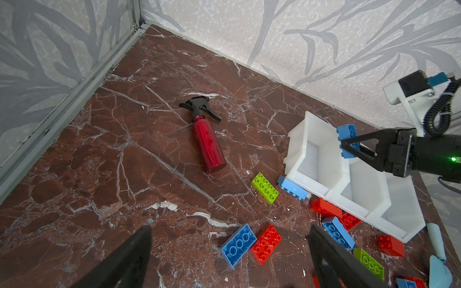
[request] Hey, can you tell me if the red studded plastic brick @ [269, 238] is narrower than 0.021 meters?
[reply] no
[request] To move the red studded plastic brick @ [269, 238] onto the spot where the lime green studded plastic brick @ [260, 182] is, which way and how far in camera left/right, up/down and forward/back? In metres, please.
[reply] 0.007 meters left / 0.088 meters up / 0.061 meters forward
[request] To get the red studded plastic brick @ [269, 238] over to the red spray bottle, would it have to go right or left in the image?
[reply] left
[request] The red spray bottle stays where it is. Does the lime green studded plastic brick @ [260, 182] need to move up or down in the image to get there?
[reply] up
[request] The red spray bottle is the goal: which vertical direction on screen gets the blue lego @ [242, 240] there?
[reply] up
